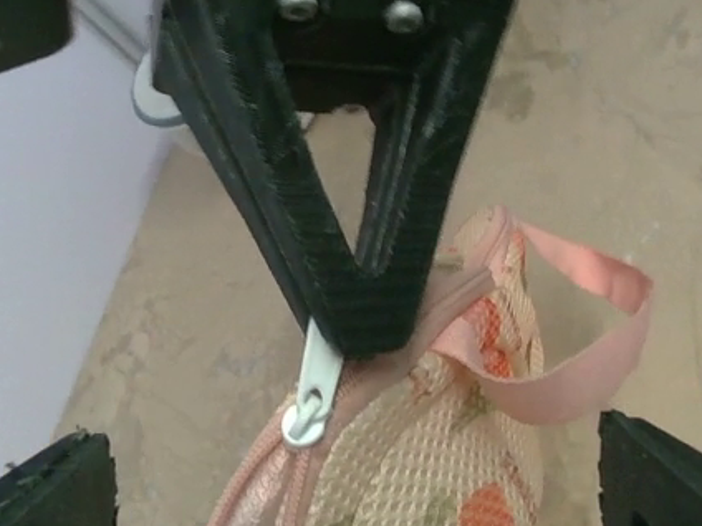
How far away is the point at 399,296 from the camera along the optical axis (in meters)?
0.123

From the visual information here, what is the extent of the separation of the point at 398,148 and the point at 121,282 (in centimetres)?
66.7

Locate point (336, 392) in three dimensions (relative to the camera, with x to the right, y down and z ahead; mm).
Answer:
(-3, 24, 123)

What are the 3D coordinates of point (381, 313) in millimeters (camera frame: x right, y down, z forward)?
(6, 9, 121)

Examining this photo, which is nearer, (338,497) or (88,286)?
(338,497)

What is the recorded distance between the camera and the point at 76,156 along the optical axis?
0.749m

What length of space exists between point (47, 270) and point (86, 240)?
0.065m

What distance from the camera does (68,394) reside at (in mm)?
672

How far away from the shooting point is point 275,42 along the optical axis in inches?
4.81

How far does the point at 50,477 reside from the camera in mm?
79

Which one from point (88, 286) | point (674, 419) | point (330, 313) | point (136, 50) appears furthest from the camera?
point (136, 50)

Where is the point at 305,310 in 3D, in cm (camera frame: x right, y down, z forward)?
(-0.9, 0.9, 12.3)

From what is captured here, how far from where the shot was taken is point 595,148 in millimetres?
425

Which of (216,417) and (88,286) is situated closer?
(216,417)

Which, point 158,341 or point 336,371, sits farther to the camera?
point 158,341

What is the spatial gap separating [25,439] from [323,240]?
0.623 m

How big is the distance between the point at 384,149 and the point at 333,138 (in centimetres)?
50.3

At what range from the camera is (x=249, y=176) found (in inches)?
4.72

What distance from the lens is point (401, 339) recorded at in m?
0.123

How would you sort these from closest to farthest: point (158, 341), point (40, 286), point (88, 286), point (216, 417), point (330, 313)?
1. point (330, 313)
2. point (216, 417)
3. point (158, 341)
4. point (40, 286)
5. point (88, 286)

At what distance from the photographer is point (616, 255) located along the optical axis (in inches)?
14.69

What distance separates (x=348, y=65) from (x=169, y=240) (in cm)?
62.6

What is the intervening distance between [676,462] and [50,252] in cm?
71.7
